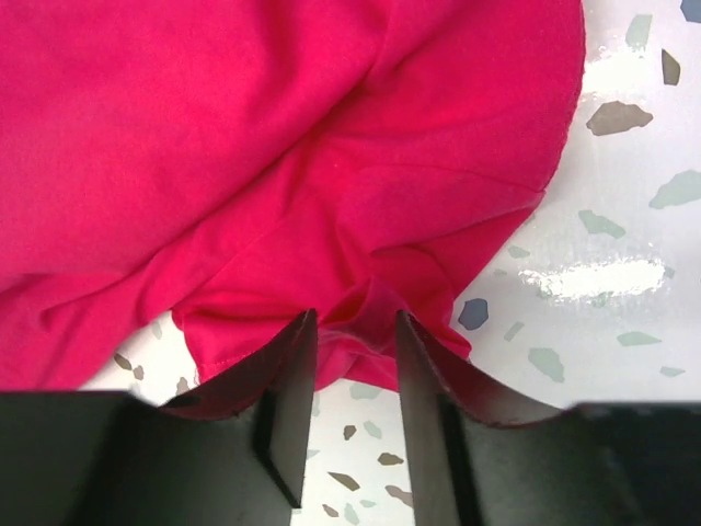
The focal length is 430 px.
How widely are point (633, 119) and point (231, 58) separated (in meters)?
0.157

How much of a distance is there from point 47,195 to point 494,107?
227 millimetres

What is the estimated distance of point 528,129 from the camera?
0.151 metres

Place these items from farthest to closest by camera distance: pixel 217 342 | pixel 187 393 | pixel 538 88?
pixel 217 342 → pixel 538 88 → pixel 187 393

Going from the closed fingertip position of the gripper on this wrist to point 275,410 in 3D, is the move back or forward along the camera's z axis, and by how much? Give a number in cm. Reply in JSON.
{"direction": "back", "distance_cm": 6.9}

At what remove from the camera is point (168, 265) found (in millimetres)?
217

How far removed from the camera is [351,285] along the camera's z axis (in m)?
0.195

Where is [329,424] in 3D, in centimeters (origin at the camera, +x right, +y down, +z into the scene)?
(-1.6, 8.2, 22.9)

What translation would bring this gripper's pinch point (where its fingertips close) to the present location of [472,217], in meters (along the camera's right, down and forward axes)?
(0.044, -0.038, 0.014)

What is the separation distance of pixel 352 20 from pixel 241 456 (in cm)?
15.6

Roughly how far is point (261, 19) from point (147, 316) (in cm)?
15.9

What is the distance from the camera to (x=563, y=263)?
0.577ft

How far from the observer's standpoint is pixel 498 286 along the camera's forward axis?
18.6 centimetres

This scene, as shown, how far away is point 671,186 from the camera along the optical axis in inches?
6.23

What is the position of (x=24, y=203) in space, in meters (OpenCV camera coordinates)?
(-0.185, -0.037, 0.235)

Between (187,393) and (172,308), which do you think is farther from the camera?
(172,308)

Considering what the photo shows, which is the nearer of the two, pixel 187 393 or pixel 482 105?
pixel 187 393

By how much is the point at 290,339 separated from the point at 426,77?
0.112m

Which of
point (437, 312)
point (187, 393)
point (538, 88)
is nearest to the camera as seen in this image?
point (187, 393)

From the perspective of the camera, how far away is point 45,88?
9.04 inches

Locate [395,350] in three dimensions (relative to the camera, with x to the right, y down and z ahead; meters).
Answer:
(0.013, 0.029, 0.154)

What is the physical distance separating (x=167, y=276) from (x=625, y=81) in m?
0.217

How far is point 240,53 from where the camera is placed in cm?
17.1

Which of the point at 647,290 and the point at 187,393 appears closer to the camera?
the point at 187,393

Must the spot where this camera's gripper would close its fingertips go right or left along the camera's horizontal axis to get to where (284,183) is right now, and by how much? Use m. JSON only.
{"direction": "left", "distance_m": 0.031}

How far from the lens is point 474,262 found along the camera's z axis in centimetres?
18.1

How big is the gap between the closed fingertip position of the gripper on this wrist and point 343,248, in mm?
49
